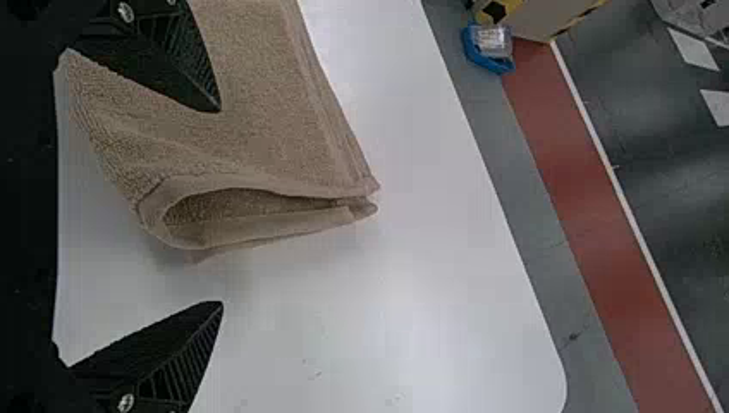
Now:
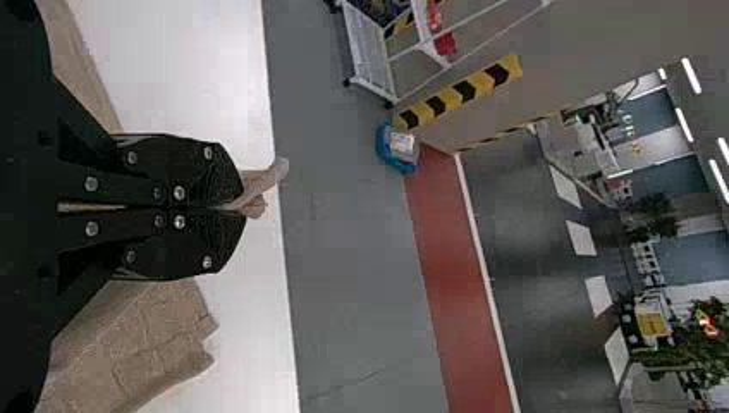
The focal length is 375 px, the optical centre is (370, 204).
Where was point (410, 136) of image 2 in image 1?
[499, 30]
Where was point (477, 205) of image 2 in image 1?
[585, 92]
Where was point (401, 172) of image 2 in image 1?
[496, 73]
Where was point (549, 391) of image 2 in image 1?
[703, 275]
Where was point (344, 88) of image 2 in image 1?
out of view
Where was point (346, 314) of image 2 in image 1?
hidden
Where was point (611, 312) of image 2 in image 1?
out of view
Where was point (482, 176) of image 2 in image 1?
[585, 58]
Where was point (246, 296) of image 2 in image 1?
[441, 134]
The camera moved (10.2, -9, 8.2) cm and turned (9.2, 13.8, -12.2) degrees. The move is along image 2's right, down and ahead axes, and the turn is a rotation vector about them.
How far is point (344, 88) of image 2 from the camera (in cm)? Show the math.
Match in image 1: out of view, so can't triangulate
Depth: about 204.7 cm
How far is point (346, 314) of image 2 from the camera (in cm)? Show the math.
Match in image 1: hidden, so can't triangulate
Depth: about 156.0 cm
